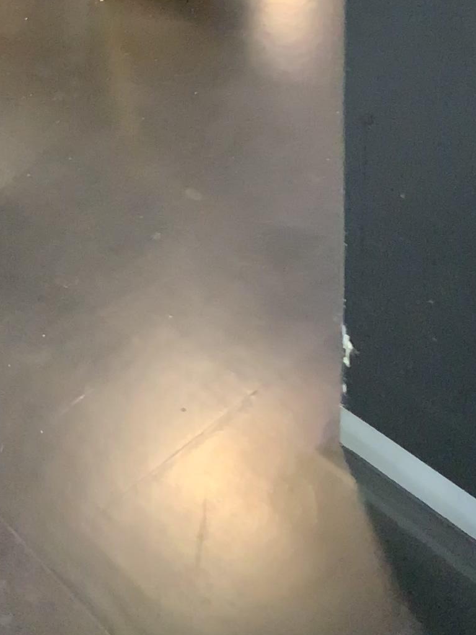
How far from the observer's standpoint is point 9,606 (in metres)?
1.48

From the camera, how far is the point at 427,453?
1.49 metres

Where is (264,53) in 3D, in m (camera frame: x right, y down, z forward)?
(0.08, -0.72, 2.64)

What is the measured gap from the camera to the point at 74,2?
2.95m

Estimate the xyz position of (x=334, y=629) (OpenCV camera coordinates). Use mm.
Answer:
(133, 428, 1420)

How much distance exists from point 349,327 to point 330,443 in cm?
27

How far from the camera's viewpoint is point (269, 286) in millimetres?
1945

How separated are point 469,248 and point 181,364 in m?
0.74

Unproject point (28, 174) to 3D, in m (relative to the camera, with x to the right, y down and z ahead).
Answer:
(-0.49, -0.34, 2.29)

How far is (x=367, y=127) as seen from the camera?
3.98ft

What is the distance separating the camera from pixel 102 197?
220cm

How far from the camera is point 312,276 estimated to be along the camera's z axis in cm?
196

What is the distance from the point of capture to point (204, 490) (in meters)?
1.60

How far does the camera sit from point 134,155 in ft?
7.60
